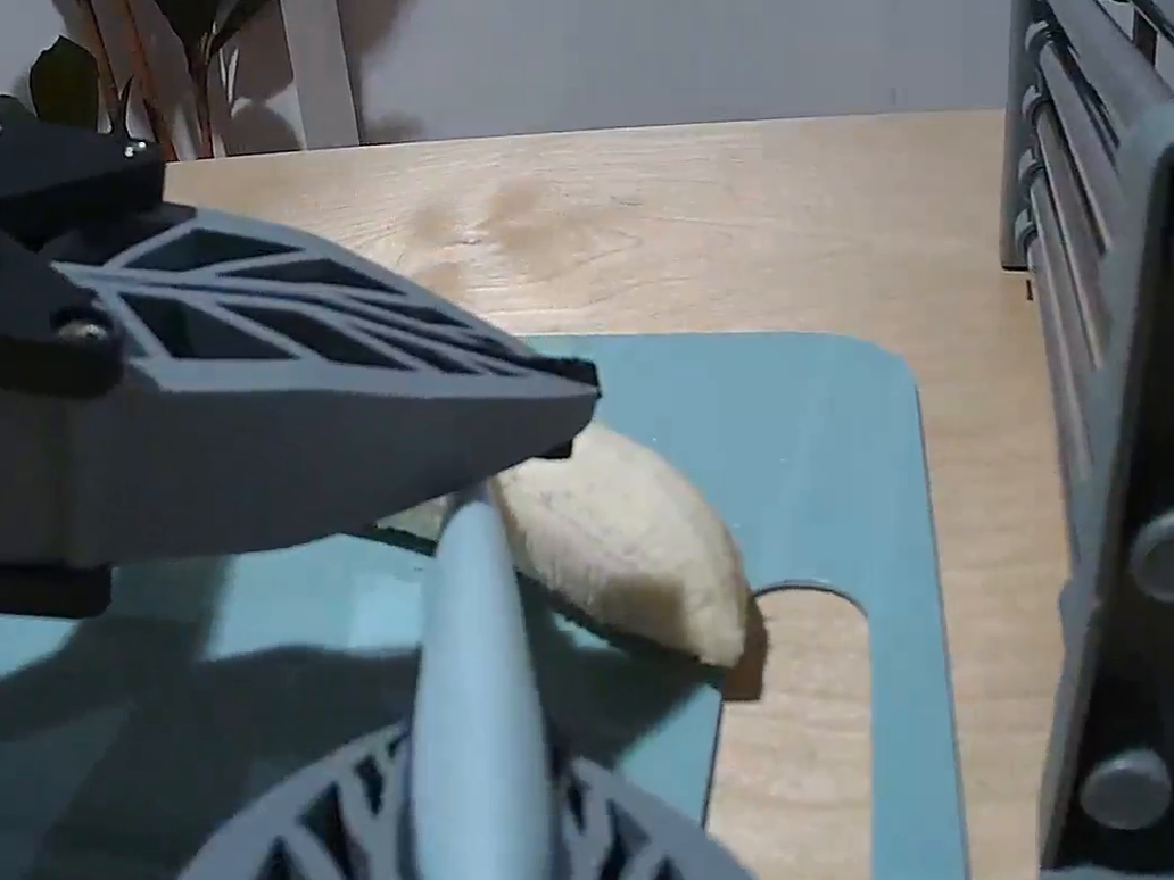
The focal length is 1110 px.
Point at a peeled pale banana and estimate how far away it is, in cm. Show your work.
Location: (625, 551)
Edges: (582, 617), (685, 478)
Span in pixels = √((685 − 582)² + (617 − 478)²) = 173 px
Real span ≈ 2.7 cm
Depth = focal length × real span ÷ span in pixels = 1110 × 2.7 ÷ 173 = 17.3 cm
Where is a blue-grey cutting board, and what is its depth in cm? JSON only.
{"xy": [813, 437], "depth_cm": 22.6}
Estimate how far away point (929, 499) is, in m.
0.202
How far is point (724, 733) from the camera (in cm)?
15.6
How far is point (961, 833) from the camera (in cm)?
13.5
